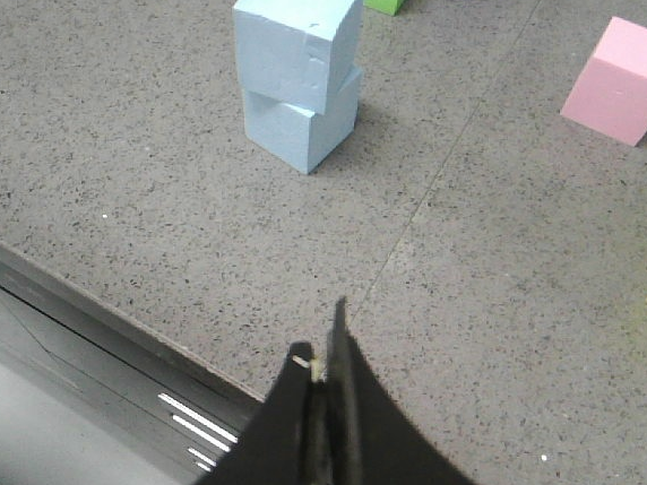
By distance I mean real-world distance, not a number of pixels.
**Question:** Distance, the spot at column 438, row 150 to the spot at column 390, row 265?
**Answer:** 11.2 cm

**Question:** What depth would a depth sensor at the camera report for the spot at column 438, row 150?
**Answer:** 42.7 cm

**Question:** Do you think the spot at column 390, row 265 or the spot at column 566, row 33 is closer to the camera?
**Answer:** The spot at column 390, row 265

**Question:** Give the depth of the spot at column 421, row 226 relative to the camera.
**Answer:** 38.7 cm

**Question:** Given 26 cm, is the spot at column 636, row 72 nearer the camera than that?
**Answer:** No

**Question:** Estimate how far from the lens the spot at column 532, row 300 is.
**Answer:** 36.4 cm

